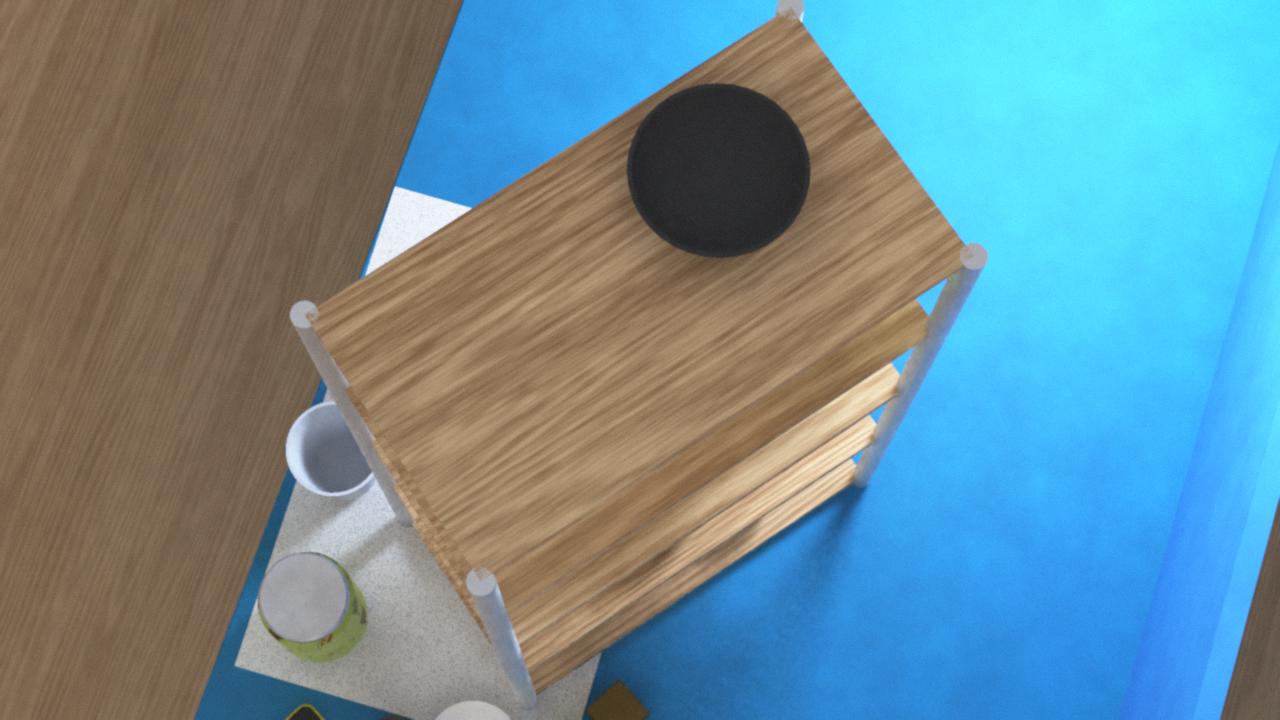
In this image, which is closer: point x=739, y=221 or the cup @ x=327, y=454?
point x=739, y=221
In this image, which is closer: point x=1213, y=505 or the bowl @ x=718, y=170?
the bowl @ x=718, y=170
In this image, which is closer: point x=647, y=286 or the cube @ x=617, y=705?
point x=647, y=286
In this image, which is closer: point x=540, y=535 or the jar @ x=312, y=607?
point x=540, y=535
